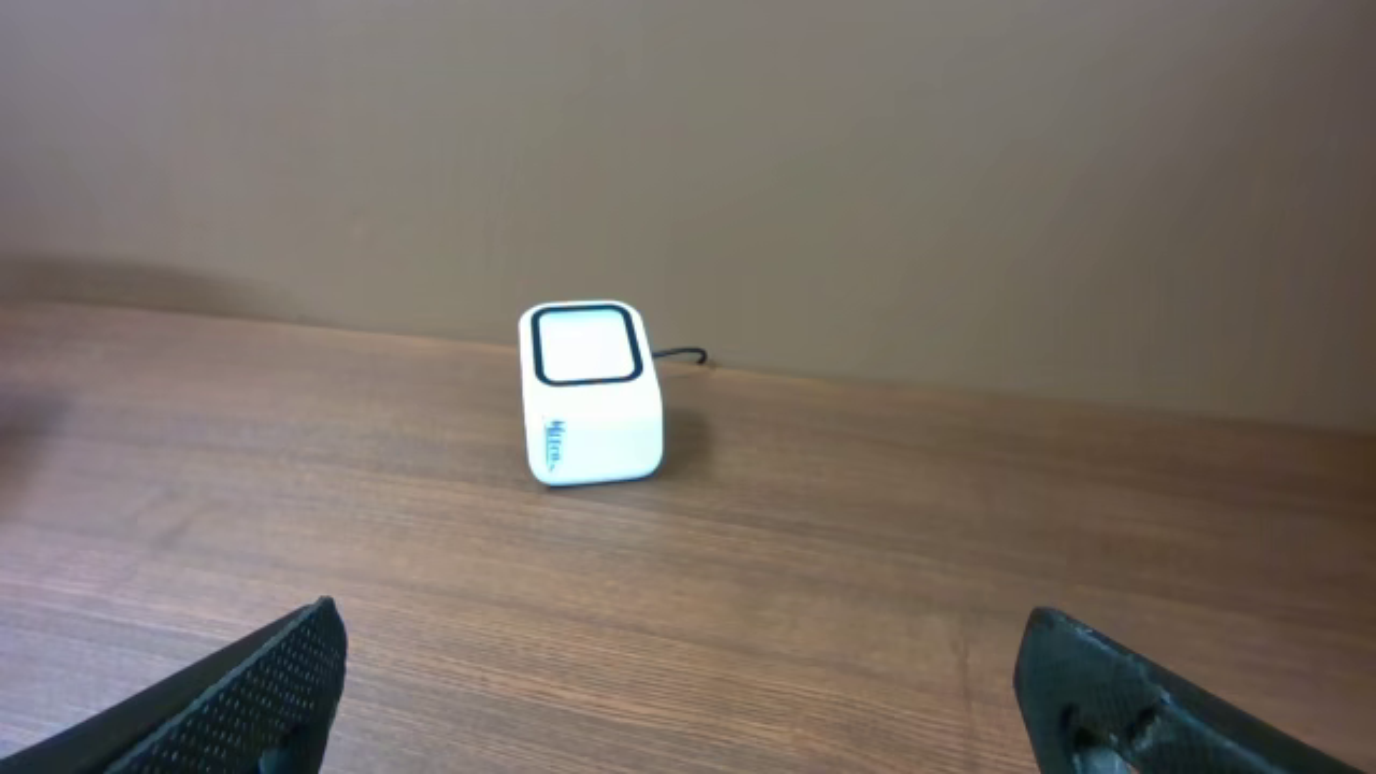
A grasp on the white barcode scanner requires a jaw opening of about 9.0 cm.
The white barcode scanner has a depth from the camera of 46.6 cm.
